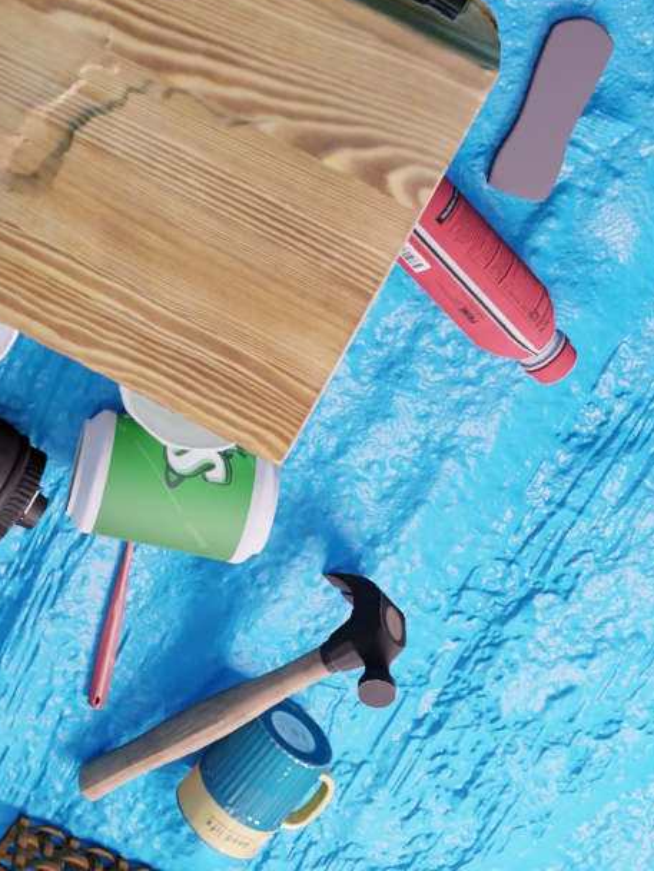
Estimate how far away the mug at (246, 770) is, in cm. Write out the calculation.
Edges: (186, 822), (326, 735)
Real size ~ 13.2 cm
Size in the image = sqrt((326 - 186)**2 + (822 - 735)**2) = 165 px
Focal length ~ 1310 px
Distance from the camera = focal length * real size / size in the image = 1310 * 13.2 / 165 = 104.8 cm
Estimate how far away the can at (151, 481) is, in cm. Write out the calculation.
Edges: (73, 466), (276, 508)
Real size ~ 14.7 cm
Size in the image = sqrt((276 - 73)**2 + (508 - 466)**2) = 207 px
Distance from the camera = focal length * real size / size in the image = 1310 * 14.7 / 207 = 93.0 cm
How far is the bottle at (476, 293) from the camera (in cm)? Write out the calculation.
Edges: (421, 216), (565, 376)
Real size ~ 14.7 cm
Size in the image = sqrt((565 - 421)**2 + (376 - 216)**2) = 215 px
Distance from the camera = focal length * real size / size in the image = 1310 * 14.7 / 215 = 89.6 cm
